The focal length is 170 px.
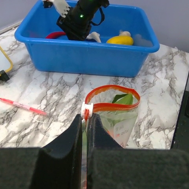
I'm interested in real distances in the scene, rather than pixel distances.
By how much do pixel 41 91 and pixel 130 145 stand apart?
283 millimetres

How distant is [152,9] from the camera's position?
0.71m

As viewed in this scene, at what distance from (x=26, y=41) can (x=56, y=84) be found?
0.14m

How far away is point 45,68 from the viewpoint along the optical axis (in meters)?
0.53

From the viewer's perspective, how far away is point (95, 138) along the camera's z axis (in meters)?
0.09

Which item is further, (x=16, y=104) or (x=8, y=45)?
(x=8, y=45)

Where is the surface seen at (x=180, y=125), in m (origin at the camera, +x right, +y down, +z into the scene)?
(0.223, 0.081, 0.436)

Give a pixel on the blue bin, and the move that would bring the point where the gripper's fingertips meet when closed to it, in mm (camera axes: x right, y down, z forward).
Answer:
(84, 59), offset (-21, -121, 339)

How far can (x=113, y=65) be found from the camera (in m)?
0.51

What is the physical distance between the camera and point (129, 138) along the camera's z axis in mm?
400

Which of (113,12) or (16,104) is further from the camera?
(113,12)

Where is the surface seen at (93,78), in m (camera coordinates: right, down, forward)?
(-0.004, -0.050, 0.536)

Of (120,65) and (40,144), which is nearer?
(40,144)

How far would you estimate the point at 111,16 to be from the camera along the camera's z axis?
2.176 ft

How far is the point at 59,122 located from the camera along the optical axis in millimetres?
416

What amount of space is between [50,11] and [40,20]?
0.09m

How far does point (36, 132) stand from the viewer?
0.39 meters

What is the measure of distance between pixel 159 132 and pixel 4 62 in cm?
46.4
